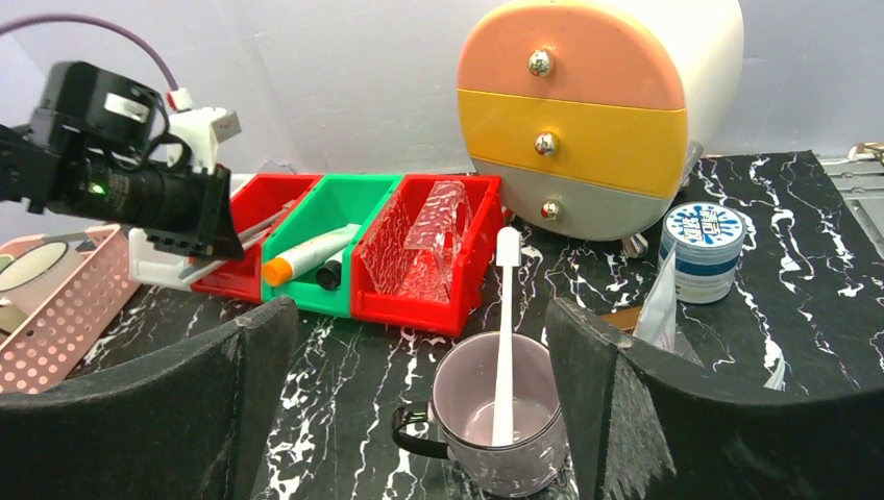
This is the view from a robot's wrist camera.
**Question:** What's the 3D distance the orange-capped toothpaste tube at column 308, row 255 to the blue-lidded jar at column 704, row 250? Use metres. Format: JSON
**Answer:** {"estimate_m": 0.394}

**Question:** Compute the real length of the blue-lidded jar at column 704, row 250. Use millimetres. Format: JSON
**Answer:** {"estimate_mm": 91}

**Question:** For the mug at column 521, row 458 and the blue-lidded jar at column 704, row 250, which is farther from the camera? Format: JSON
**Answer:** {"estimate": "blue-lidded jar"}

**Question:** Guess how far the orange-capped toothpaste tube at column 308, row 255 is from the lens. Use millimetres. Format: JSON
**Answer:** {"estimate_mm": 511}

